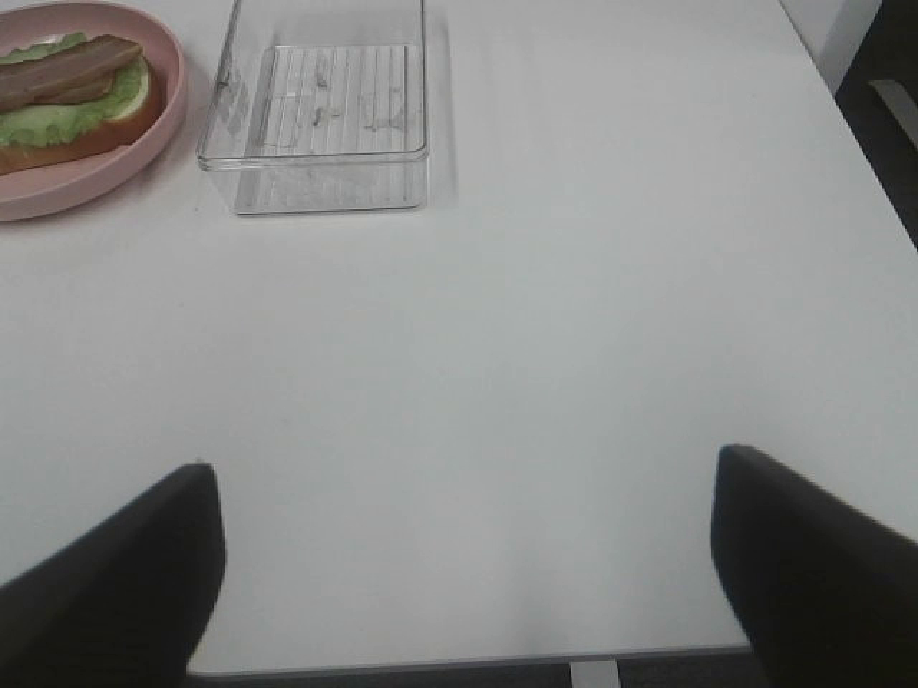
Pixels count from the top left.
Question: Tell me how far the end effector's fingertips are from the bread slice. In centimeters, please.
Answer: Approx. 43.9 centimeters

